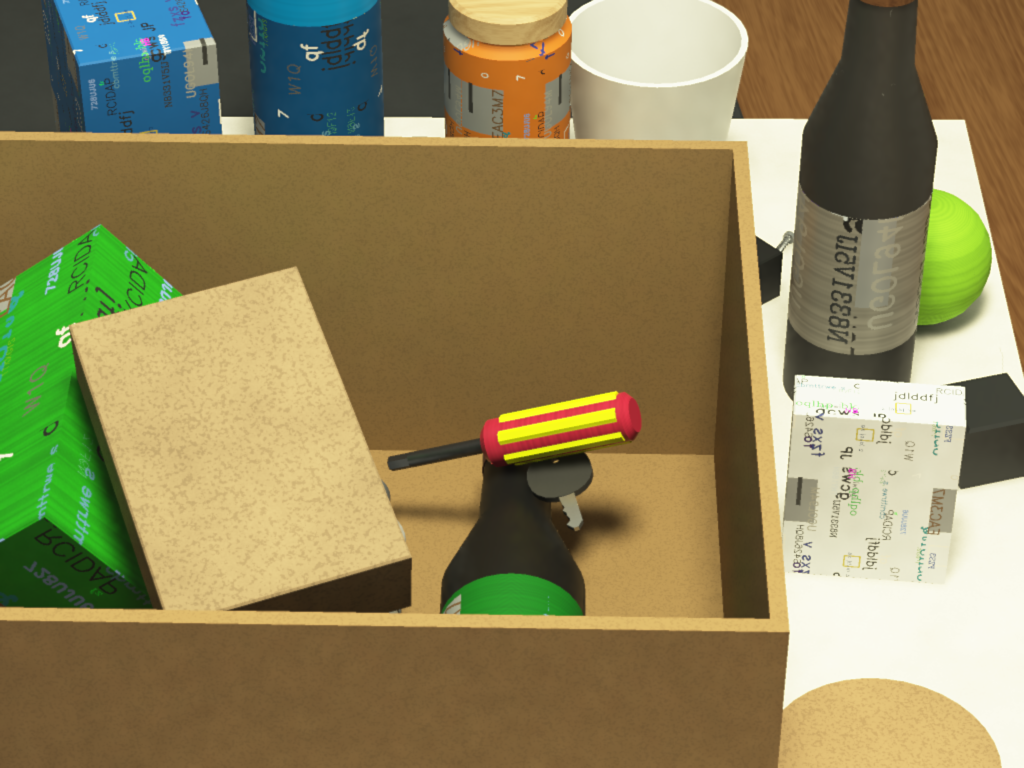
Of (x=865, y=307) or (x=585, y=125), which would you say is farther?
(x=585, y=125)

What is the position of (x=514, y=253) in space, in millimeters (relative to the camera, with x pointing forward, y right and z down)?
(1204, 1, -56)

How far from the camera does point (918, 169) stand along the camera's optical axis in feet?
3.989

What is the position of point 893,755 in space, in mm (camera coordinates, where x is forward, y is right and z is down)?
(1123, 154, 150)

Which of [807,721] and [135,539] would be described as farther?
[807,721]

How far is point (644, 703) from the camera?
37.81 inches

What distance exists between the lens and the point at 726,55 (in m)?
1.388

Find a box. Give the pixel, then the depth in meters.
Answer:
[872, 478], 1.175 meters

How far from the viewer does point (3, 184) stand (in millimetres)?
1187

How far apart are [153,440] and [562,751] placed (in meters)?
0.190

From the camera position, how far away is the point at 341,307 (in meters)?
1.224

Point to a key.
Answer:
(562, 483)

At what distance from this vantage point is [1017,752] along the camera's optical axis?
1.130 metres

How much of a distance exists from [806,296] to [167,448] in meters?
0.363

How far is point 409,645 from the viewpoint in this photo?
945mm

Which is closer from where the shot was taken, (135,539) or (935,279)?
(135,539)

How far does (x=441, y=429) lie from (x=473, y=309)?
0.230 feet

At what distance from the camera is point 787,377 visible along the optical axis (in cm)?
130.7

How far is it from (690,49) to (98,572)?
0.497 metres
